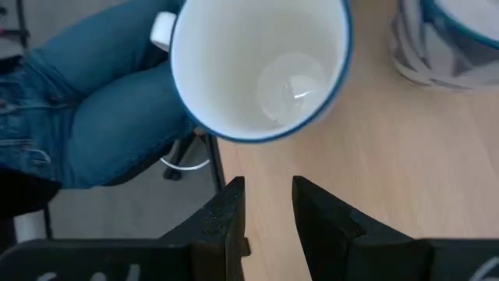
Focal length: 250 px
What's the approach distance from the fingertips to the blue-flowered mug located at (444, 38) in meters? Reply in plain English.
0.005 m ahead.
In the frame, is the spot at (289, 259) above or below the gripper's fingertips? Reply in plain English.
The spot at (289, 259) appears below the gripper's fingertips in the frame.
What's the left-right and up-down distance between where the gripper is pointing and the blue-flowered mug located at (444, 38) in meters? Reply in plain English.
Move the gripper 0.063 m right and 0.059 m up.
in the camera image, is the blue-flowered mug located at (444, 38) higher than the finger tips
Yes.
